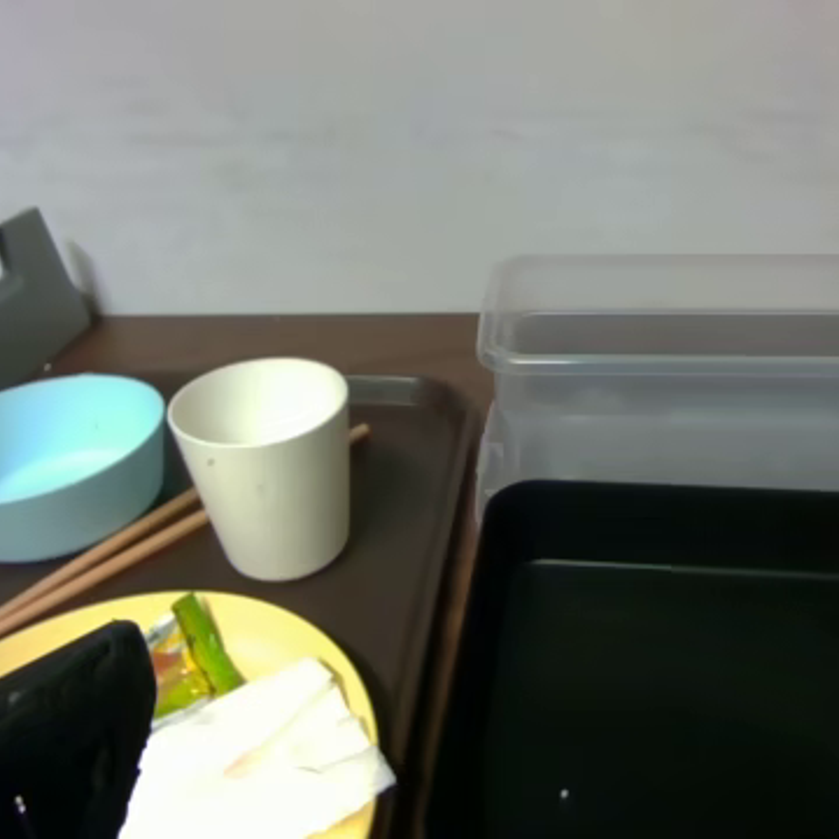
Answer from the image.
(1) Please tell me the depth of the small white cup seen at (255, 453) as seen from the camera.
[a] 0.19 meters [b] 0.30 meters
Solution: [b] 0.30 meters
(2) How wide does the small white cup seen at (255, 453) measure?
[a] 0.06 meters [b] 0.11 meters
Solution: [a] 0.06 meters
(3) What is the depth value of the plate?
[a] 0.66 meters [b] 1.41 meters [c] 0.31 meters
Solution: [c] 0.31 meters
